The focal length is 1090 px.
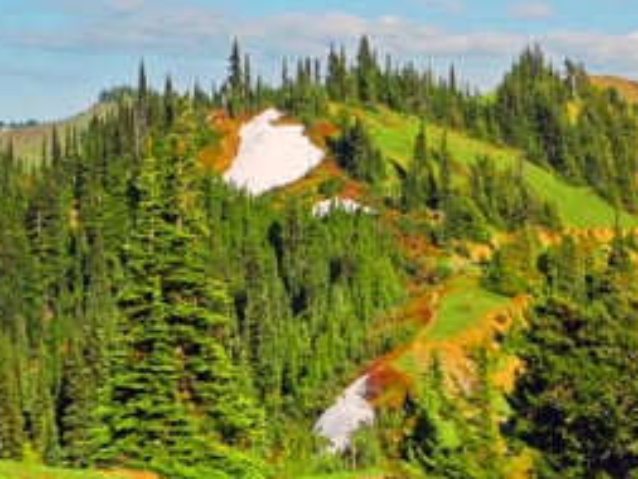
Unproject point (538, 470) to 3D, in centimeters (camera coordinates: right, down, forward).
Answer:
(1248, 1309, 6143)

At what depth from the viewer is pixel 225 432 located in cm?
4866

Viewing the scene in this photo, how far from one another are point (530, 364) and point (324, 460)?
860 inches

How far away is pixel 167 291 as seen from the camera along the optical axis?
48472 millimetres

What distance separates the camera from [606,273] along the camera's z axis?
70.1 meters

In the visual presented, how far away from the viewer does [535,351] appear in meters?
62.3

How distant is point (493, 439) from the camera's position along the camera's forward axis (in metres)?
42.9

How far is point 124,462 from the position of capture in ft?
151

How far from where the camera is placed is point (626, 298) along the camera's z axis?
70912 millimetres

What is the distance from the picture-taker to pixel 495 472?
1529 inches

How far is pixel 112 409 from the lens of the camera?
46669 mm

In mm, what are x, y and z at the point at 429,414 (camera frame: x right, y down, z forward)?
(8261, 12761, 80133)

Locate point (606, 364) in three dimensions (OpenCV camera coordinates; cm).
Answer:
(1574, 690, 5856)

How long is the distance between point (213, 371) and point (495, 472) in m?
14.0
